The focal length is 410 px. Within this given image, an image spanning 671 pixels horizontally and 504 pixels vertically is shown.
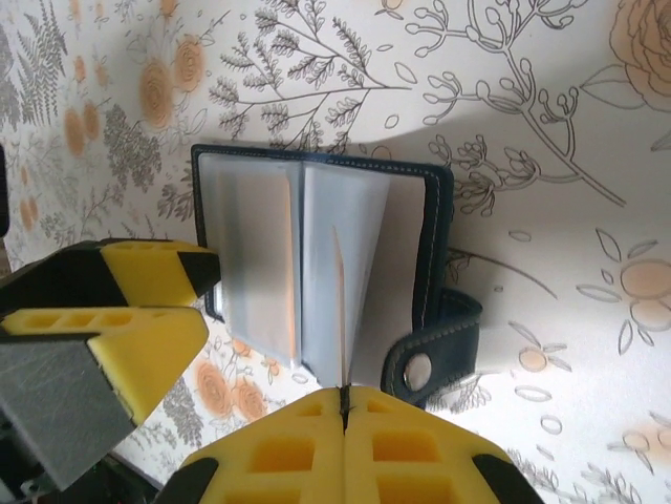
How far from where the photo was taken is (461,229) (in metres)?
0.143

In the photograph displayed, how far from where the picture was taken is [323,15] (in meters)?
0.163

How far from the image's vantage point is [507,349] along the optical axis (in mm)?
140

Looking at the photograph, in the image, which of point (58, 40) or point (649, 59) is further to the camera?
point (58, 40)

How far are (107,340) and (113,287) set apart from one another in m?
0.102

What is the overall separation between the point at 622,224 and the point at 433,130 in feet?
0.213

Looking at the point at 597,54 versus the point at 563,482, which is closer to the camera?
the point at 597,54

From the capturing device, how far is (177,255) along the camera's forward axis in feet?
0.723

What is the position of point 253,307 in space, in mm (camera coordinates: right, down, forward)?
(-43, 28, 207)

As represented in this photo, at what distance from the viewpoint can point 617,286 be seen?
0.116 meters

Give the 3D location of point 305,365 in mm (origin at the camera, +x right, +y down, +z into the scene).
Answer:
(-16, 54, 193)

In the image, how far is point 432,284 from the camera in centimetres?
13.3

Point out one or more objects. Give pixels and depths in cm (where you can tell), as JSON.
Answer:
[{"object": "table", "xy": [545, 126], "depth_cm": 12.0}, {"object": "thin sheet", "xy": [338, 305]}]

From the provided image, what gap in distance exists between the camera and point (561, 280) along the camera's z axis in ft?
0.411

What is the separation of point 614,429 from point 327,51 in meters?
0.167

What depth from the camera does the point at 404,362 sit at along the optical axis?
4.40 inches

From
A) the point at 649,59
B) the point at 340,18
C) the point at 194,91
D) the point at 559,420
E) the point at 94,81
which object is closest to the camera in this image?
the point at 649,59

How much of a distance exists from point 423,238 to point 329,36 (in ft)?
0.306
